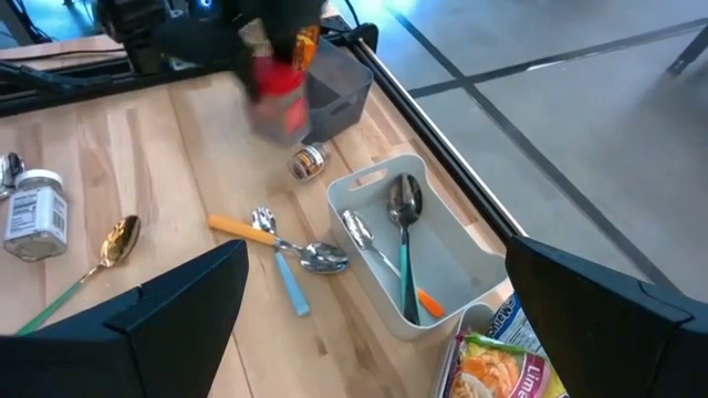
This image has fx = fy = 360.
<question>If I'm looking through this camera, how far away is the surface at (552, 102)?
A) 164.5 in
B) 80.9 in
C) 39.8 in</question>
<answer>B) 80.9 in</answer>
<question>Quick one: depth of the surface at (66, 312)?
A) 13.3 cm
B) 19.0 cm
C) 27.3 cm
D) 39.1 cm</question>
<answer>D) 39.1 cm</answer>
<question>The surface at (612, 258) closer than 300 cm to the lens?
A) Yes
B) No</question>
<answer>A) Yes</answer>
